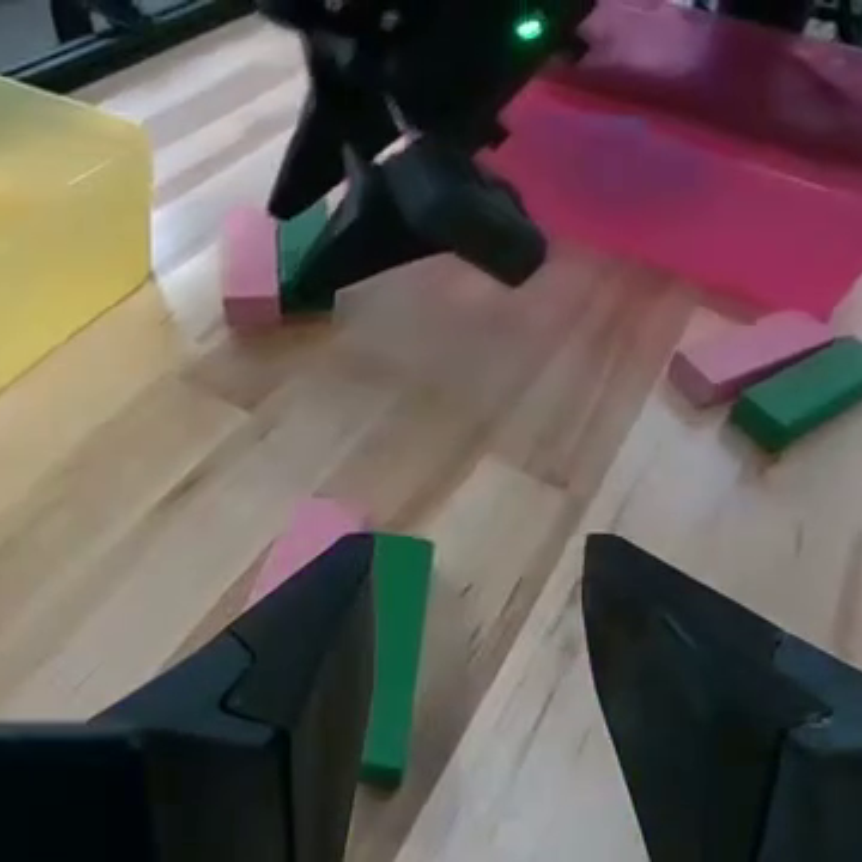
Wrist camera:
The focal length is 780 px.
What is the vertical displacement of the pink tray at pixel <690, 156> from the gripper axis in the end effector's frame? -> I'd say 0.056 meters up.
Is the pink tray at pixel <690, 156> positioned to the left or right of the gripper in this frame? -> Confirmed: right.
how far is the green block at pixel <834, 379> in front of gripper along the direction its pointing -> Something like 0.217 meters.
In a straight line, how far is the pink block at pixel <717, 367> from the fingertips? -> Distance is 0.251 meters.
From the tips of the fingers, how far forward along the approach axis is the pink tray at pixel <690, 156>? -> Approx. 0.268 meters.
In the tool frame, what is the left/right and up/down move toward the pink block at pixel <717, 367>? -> To center the pink block at pixel <717, 367> on the tool axis, the gripper moves 0.115 meters right and 0.028 meters down.
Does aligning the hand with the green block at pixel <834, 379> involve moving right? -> yes
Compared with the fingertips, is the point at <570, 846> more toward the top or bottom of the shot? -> The point at <570, 846> is nearer the bottom of the shot than the fingertips.
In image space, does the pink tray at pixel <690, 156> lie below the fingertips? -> No.
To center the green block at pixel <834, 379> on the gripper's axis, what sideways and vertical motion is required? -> Move the gripper 0.164 meters right and 0.032 meters down.
